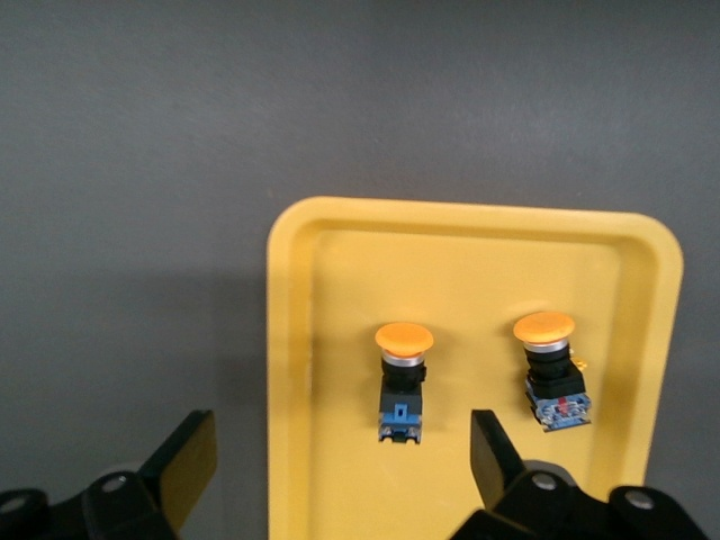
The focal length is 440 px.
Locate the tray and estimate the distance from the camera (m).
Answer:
(473, 270), 0.310 m

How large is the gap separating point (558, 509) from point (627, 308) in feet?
0.820

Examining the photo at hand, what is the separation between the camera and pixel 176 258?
32.9cm

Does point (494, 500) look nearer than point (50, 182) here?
Yes

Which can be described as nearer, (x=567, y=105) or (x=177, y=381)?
(x=567, y=105)

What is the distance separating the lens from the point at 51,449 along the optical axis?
37.2cm

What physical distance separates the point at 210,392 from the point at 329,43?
27.6 centimetres

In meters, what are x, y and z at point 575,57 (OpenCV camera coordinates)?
(0.138, -0.139, 0.281)

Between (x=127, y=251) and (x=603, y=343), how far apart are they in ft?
1.186

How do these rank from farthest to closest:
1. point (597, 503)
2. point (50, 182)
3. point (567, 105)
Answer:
point (50, 182) → point (567, 105) → point (597, 503)

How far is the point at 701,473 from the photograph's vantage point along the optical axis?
327 mm

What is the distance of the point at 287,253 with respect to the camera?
0.946 feet

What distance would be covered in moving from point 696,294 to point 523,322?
123 millimetres

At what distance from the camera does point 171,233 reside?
326mm

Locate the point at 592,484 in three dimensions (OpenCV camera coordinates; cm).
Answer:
(17.6, 16.3, 33.0)

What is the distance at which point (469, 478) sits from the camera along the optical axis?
1.124 ft

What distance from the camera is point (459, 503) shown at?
1.139ft

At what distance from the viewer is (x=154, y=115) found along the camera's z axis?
31.1 centimetres
